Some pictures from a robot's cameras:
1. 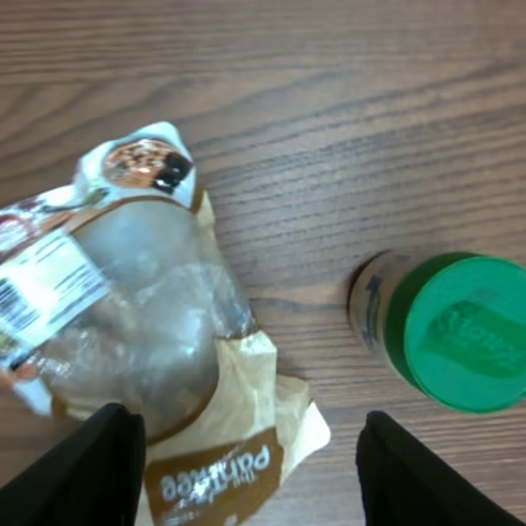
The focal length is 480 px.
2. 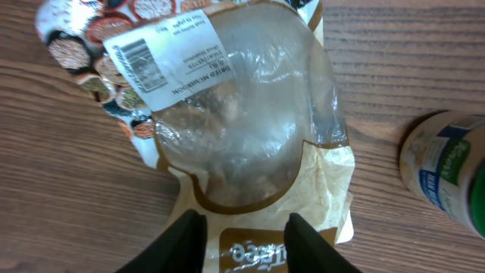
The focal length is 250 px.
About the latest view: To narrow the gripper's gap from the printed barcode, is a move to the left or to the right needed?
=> Left
